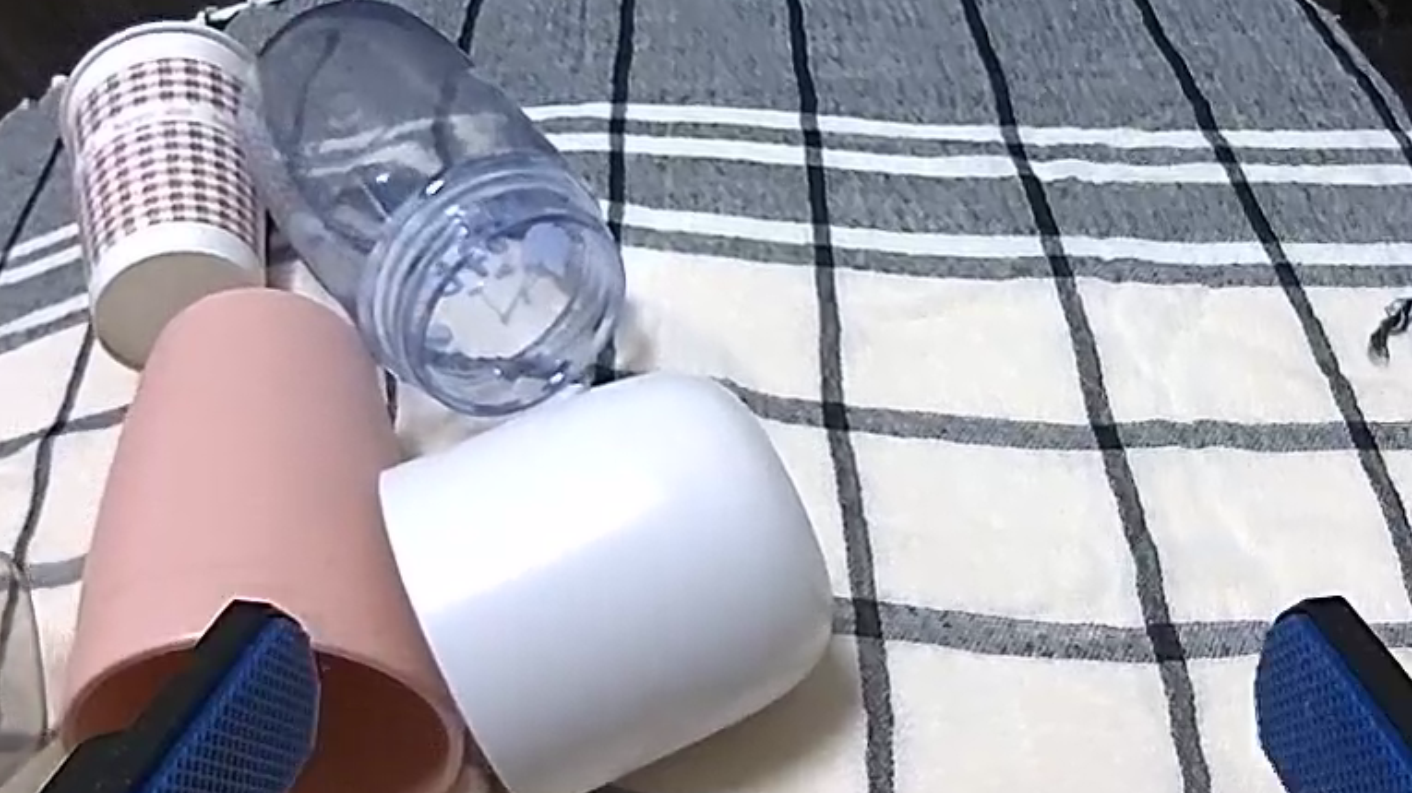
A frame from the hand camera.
If this photo were flipped horizontally, left to right, would the pink cup near [250, 461] be on the right or left side of the white cup near [608, 561]?
A) right B) left

A

Pushing the pink cup near [250, 461] in a straight line until it touches the white cup near [608, 561]: which way does the pink cup near [250, 461] travel in the camera's view, left or right?
A) left B) right

B

